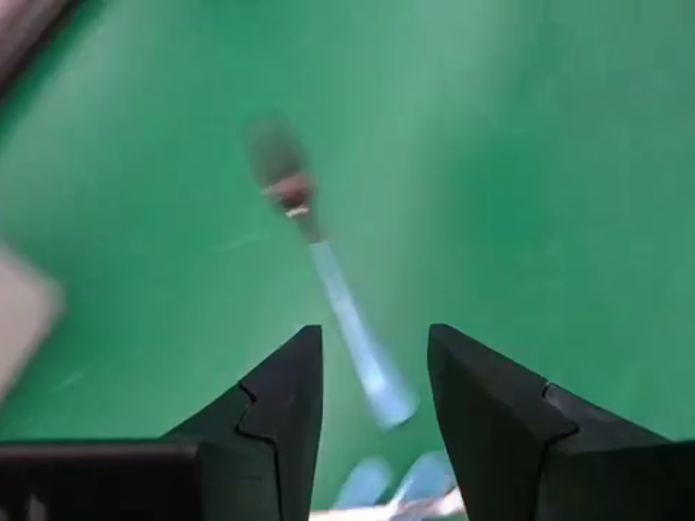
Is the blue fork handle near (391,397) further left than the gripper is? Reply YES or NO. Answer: NO
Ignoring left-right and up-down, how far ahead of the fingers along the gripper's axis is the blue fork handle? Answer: around 0.111 m
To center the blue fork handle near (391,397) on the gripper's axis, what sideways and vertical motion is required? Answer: right 0.020 m and down 0.094 m
